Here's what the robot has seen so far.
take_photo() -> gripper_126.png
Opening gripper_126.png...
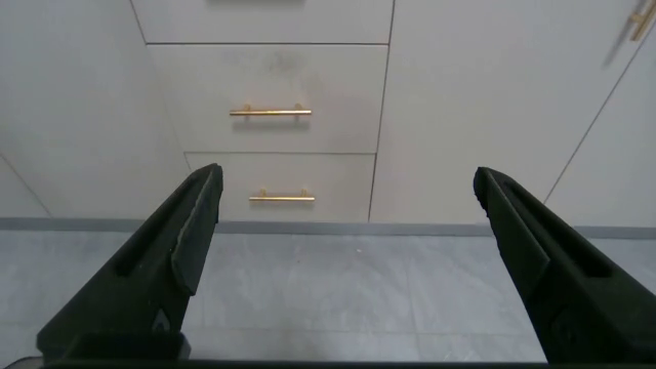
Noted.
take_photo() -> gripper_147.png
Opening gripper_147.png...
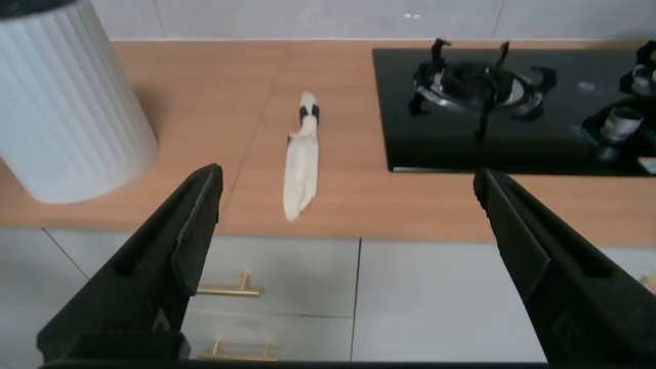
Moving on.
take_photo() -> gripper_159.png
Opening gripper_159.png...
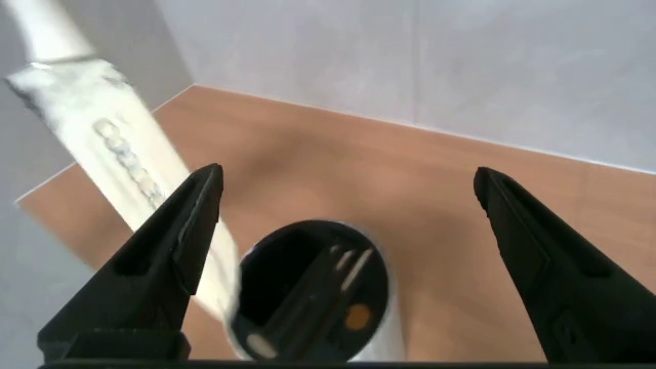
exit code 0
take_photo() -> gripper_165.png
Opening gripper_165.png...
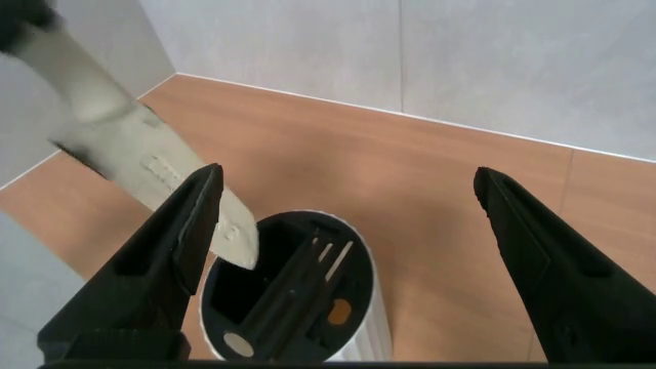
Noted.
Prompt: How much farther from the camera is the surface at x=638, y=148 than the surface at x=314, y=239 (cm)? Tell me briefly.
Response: by 18.1 cm

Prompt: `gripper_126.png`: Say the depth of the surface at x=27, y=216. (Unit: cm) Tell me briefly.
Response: The camera is 93.5 cm from the surface at x=27, y=216.

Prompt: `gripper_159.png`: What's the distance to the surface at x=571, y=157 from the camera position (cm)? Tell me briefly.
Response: 56.0 cm.

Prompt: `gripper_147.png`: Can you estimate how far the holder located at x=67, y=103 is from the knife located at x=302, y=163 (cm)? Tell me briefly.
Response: roughly 25.7 cm

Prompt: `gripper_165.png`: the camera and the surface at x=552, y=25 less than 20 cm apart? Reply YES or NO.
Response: NO

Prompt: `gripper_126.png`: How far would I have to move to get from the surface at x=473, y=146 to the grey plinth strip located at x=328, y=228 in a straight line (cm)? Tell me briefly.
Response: Approximately 42.0 cm.

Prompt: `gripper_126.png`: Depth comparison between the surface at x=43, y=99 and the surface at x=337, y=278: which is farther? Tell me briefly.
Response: The surface at x=337, y=278, it's more distant.

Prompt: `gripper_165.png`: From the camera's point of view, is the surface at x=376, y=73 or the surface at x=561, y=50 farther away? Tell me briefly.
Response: the surface at x=376, y=73

